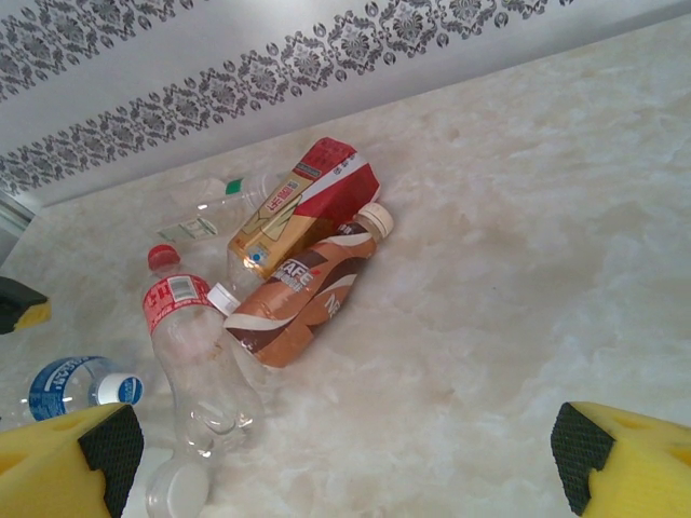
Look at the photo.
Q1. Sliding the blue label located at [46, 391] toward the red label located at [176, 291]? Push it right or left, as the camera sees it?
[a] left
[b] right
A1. b

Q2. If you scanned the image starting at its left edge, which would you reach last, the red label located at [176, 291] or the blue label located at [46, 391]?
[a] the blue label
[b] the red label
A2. b

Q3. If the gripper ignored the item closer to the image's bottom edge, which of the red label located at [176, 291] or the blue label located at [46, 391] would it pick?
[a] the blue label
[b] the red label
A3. b

